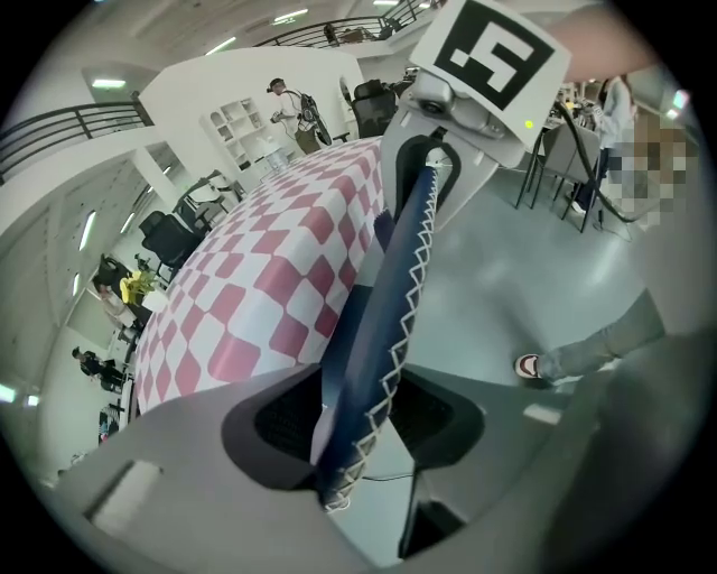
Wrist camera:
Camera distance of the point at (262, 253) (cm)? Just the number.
28.2

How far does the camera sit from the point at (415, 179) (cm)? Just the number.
15.2

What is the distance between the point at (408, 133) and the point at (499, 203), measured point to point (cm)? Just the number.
172.9

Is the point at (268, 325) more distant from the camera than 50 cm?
No

